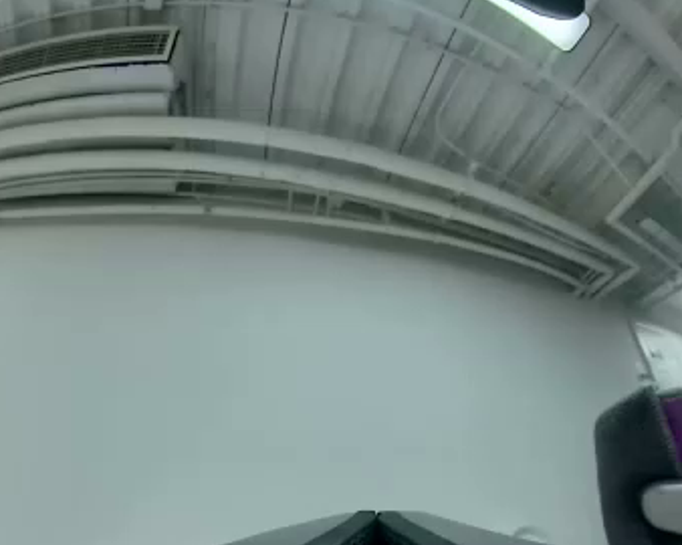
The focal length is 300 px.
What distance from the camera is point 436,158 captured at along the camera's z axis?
179.9 cm

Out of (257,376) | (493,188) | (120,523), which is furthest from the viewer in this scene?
(493,188)

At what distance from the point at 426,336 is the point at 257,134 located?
1.22 meters

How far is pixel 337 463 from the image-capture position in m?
0.95

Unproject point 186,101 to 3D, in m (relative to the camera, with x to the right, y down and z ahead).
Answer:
(-0.770, -0.892, 1.474)

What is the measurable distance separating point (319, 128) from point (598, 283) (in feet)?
7.98

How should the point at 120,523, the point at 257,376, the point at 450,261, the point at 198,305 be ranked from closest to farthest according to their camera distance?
the point at 120,523
the point at 257,376
the point at 198,305
the point at 450,261

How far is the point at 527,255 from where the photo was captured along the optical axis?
199.9 centimetres

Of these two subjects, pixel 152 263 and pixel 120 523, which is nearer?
pixel 120 523

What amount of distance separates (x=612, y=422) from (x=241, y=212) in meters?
1.69

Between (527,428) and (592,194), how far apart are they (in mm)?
1747

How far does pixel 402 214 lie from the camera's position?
5.986 feet

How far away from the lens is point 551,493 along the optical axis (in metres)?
0.99

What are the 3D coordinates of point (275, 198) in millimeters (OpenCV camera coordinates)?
(-355, -408, 1715)

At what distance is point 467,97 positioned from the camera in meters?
1.53

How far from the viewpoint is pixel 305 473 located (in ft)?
2.96

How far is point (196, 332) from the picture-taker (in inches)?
47.49

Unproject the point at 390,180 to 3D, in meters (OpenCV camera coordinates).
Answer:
(0.278, -0.541, 1.809)

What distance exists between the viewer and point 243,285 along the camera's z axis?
4.672ft

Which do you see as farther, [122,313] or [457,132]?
[457,132]

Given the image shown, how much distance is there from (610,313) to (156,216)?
3.61 m

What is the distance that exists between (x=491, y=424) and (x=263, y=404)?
1.04 meters
